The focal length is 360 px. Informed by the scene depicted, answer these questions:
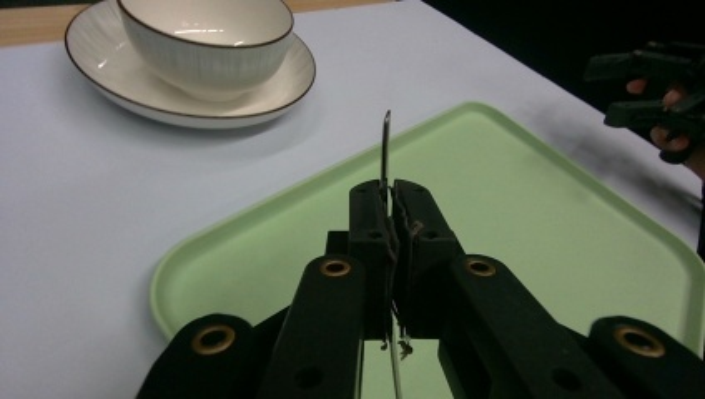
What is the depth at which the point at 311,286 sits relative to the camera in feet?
0.218

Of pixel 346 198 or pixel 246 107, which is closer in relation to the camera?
pixel 346 198

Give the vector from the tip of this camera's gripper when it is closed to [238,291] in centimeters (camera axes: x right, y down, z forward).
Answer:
(-7.1, 4.2, 8.0)

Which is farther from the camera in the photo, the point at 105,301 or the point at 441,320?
the point at 105,301

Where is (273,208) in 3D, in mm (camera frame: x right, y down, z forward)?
(-50, 6, 229)

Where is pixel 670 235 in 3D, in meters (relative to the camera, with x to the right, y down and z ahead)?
(0.301, 0.033, 0.338)

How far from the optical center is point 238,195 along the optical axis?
0.788 ft

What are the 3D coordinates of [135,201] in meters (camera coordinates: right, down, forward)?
(-0.130, 0.001, 0.215)

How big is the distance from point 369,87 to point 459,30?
295 millimetres

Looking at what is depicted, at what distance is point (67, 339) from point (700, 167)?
51.5 cm

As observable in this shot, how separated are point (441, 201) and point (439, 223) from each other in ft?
0.697

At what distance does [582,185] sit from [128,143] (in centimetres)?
41.0

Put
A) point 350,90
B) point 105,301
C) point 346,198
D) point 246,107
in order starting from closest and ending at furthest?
1. point 105,301
2. point 346,198
3. point 246,107
4. point 350,90

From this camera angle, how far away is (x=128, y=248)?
0.642 ft

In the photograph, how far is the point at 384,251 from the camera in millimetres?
80

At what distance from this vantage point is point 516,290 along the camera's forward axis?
65 mm

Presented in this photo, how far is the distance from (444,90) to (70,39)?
353 mm

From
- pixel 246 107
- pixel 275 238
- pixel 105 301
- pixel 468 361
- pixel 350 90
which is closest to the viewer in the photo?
pixel 468 361

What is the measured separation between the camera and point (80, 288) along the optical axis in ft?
0.577

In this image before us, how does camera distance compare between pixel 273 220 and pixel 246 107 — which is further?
pixel 246 107

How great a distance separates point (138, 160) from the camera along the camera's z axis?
235 millimetres

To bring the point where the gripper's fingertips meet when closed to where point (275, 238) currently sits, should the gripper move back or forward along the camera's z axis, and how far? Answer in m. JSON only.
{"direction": "forward", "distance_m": 0.109}

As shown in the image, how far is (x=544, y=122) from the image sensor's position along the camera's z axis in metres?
0.450

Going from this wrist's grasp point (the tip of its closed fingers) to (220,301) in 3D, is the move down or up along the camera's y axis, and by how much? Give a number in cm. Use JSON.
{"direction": "down", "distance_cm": 4.6}

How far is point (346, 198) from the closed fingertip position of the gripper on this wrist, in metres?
0.149

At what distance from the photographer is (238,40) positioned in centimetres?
30.1

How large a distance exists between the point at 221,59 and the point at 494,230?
0.235 meters
